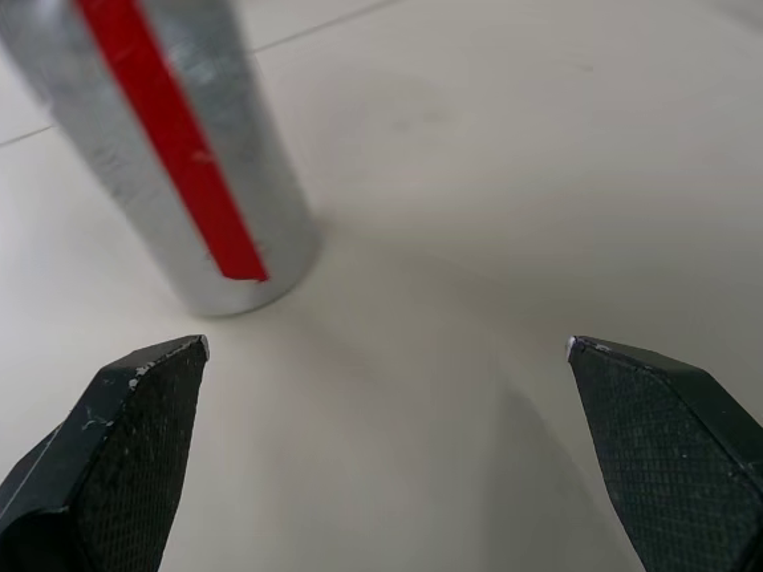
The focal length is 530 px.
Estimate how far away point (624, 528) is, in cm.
7.9
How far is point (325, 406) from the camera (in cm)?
11.7
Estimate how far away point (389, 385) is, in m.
0.119
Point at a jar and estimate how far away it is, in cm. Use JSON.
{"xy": [165, 140], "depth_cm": 11.0}
